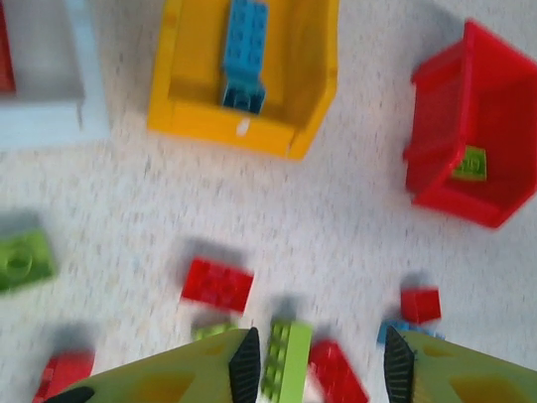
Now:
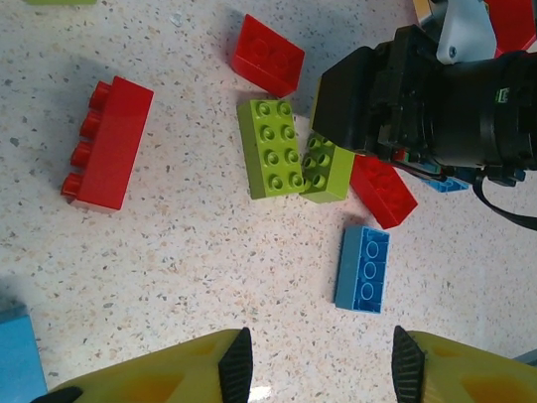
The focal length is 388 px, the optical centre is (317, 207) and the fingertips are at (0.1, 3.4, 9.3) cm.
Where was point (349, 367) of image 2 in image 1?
out of view
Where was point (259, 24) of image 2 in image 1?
[211, 256]
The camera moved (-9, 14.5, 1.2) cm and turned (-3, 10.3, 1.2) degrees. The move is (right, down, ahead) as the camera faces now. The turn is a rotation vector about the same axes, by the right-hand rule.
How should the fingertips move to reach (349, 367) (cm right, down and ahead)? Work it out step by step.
In image 1: out of view, so can't triangulate
Estimated depth ≈ 30.7 cm
Right of the camera = (x − centre x) × depth / focal length = (349 − 317) × 30.7 / 388 = 2.5 cm
Down from the camera = (y − centre y) × depth / focal length = (367 − 207) × 30.7 / 388 = 12.7 cm
Offset = (right, down, depth) − fingertips = (2.5, 12.7, 30.7) − (0.1, 3.4, 9.3) = (2.4, 9.3, 21.4) cm
Would closing now pinch that exact spot? no
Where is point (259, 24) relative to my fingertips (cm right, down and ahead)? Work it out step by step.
In image 1: (211, 256)
Lens distortion: small
Without the rotation = (211, 256) rotated by (3, -10.3, -1.2) degrees = (133, 241)
Parallax in y = 241 − 24 = 217 px
Pixels from centre = 241 − 207 = 34 px
Depth = (focal length × move down − pixels from centre × move ahead) / parallax = (388 × 14.5 − 34 × 1.2) / 217 = (5626 − 40.8) / 217 = 5585.2 / 217 = 25.7 cm
Right of the camera = (x − centre x) × depth / focal length = (259 − 317) × 25.7 / 388 = -3.8 cm
Down from the camera = (y − centre y) × depth / focal length = (24 − 207) × 25.7 / 388 = -12.1 cm
Offset = (right, down, depth) − fingertips = (-3.8, -12.1, 25.7) − (0.1, 3.4, 9.3) = (-3.9, -15.5, 16.4) cm
Would closing now pinch that exact spot? no
